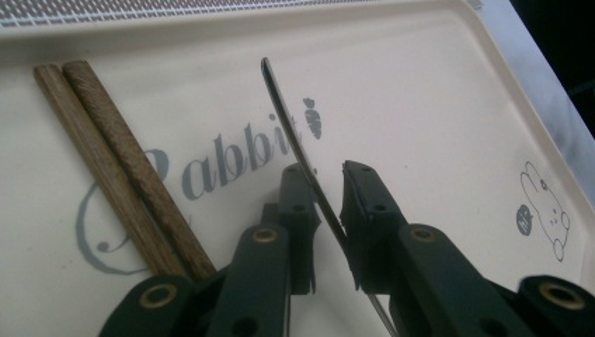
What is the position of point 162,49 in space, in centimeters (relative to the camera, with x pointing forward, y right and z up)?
(10.5, -4.7, 4.1)

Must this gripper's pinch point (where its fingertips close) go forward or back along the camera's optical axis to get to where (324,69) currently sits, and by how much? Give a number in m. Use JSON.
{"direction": "forward", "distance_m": 0.041}

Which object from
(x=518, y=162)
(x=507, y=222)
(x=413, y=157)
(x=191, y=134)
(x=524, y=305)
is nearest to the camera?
(x=524, y=305)

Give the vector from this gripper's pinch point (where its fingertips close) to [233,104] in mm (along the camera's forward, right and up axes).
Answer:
(4, -35, 31)

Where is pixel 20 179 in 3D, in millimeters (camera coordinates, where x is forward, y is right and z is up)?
(74, -68, -3)

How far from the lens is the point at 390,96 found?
17.9 cm

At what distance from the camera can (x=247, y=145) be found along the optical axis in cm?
11.4

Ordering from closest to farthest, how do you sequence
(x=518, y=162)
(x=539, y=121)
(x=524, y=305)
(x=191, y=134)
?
(x=524, y=305)
(x=191, y=134)
(x=518, y=162)
(x=539, y=121)

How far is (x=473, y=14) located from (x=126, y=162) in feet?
1.077

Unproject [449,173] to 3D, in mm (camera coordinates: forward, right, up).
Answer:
(189, 95, -3)

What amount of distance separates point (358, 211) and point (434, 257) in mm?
22

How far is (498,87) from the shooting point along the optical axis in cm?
29.0

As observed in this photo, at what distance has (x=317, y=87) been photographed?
0.146 meters

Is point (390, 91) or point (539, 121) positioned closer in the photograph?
point (390, 91)

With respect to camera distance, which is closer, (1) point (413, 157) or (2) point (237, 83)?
(2) point (237, 83)

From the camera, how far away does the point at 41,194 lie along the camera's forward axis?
0.248 feet

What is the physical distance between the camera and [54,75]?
82mm

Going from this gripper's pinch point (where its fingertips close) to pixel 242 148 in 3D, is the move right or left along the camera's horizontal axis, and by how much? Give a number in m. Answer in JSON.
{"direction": "left", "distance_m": 0.031}

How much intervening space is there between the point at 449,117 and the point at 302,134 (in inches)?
5.34

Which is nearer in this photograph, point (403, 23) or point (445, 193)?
point (445, 193)

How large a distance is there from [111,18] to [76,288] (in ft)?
0.286

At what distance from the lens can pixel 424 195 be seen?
16.6 centimetres

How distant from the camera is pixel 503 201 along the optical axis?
0.219 metres

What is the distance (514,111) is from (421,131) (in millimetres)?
171

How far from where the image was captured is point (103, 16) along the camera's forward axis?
10.3 cm

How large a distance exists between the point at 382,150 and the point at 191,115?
9.7 cm

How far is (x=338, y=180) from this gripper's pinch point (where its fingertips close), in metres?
0.023
